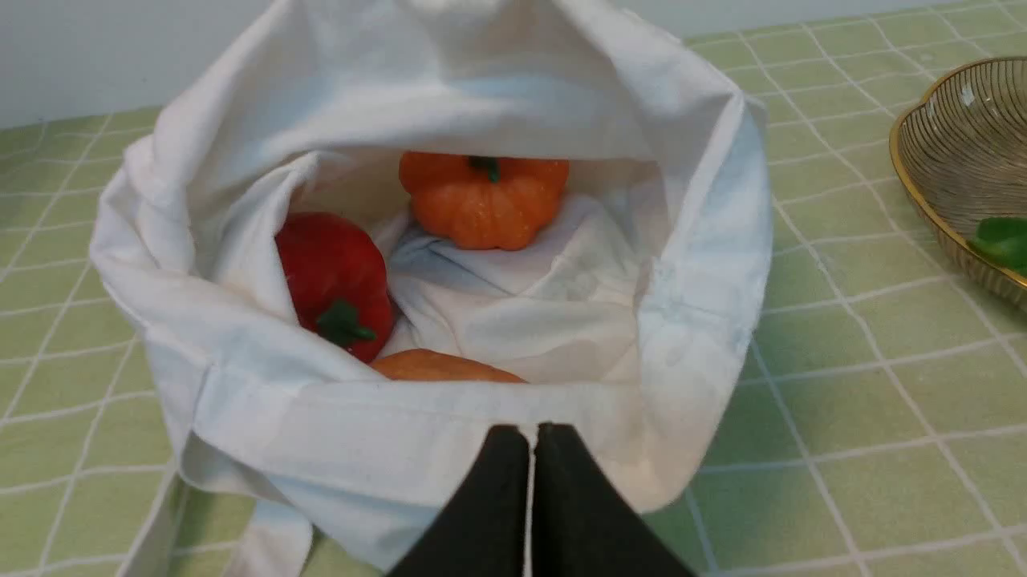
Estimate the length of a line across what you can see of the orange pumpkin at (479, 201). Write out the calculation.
True span ≈ 5.8 cm
Opposite edges: (411, 198), (559, 206)
Apparent span = √((559 - 411)² + (206 - 198)²) = 148 px
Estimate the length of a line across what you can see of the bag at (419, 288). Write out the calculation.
True span ≈ 18.9 cm
Opposite edges: (107, 288), (763, 288)
Apparent span = 763 - 107 = 656 px
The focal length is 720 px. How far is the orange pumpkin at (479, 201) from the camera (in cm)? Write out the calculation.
Depth = focal length × true span / apparent span = 720 × 5.8 / 148 = 28.2 cm
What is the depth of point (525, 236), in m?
0.286
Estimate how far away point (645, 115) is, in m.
0.212
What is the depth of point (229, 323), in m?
0.203
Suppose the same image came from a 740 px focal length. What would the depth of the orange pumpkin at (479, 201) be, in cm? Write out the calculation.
Depth = focal length × true span / apparent span = 740 × 5.8 / 148 = 29.0 cm
